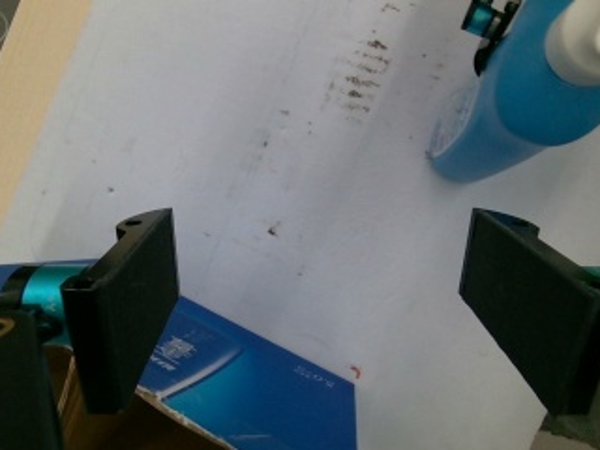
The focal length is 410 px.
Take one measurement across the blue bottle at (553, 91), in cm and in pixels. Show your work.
Physical size ≈ 5.5 cm
Edge pixels: (495, 48), (597, 124)
Apparent size = √((597 − 495)² + (124 − 48)²) = 127 px
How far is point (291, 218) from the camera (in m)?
0.349
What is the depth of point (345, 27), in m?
0.348
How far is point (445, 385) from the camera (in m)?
0.327
